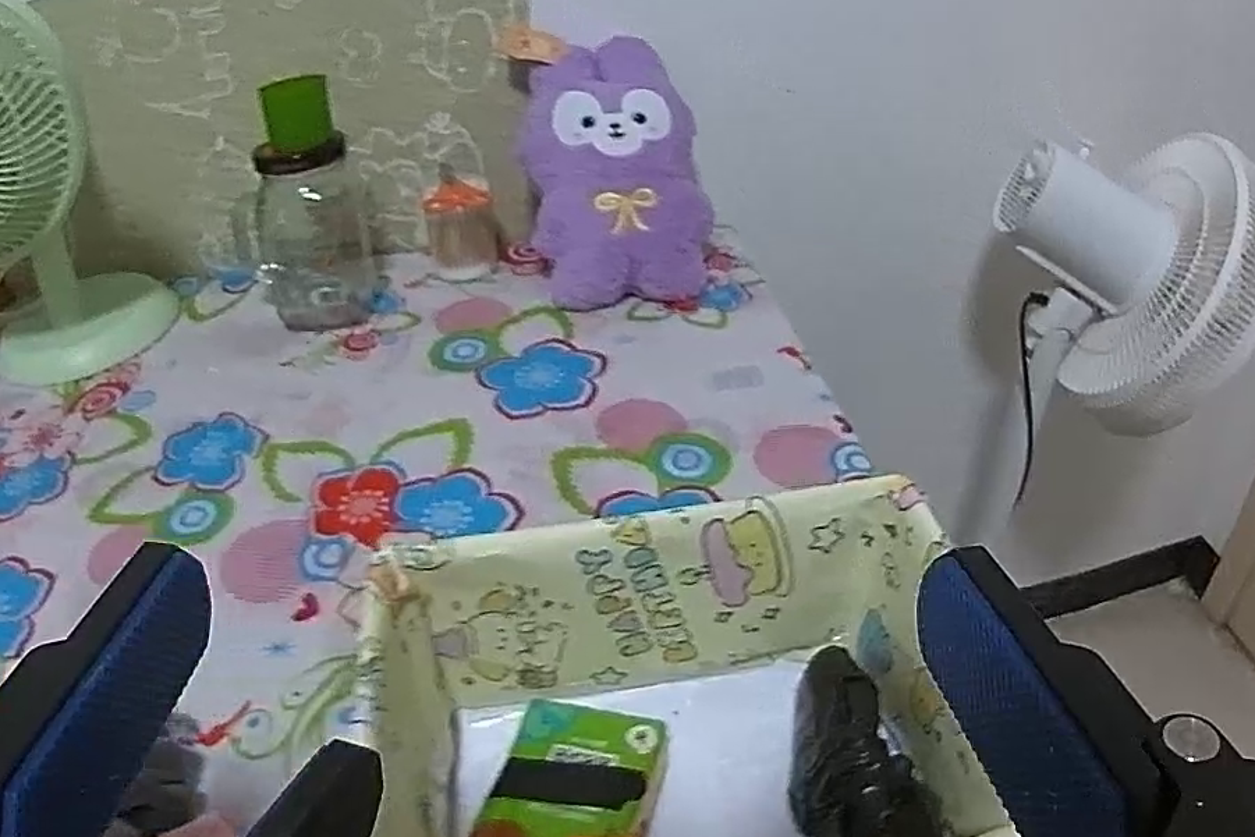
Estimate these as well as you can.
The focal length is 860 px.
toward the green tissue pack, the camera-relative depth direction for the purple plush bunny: closer
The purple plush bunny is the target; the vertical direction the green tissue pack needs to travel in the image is up.
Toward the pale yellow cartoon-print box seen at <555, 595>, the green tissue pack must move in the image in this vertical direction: up.
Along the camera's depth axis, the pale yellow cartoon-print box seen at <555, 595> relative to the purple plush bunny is closer.
